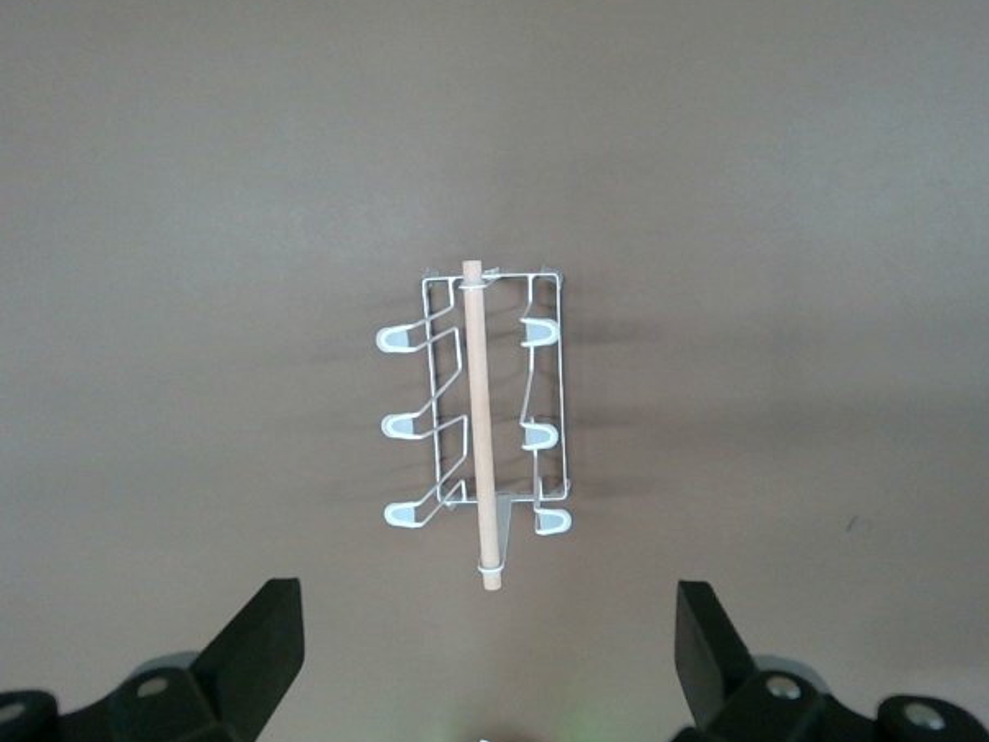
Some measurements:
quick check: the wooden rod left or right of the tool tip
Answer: To line up with the wooden rod, the gripper must shift left.
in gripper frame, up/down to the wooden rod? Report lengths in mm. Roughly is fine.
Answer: In the tool frame, the up-or-down offset from the tool line to the wooden rod is 114 millimeters up.
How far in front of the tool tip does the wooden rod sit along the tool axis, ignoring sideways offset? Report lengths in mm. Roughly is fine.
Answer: In the pointing direction, the distance still to close between the jaws and the wooden rod is 290 millimeters.
